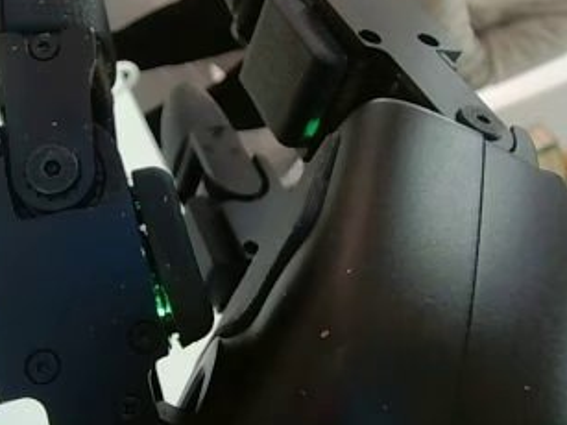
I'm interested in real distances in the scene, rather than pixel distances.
Between the point at 28,315 and the point at 453,315, the distance is 5.0 centimeters.
The point at 433,98 sits 9.1 centimeters from the camera.
Relative to the camera, the point at 534,305 sits at a depth of 7.0 centimeters.
The distance between the lens and the point at 28,315 is 6.5 centimeters.
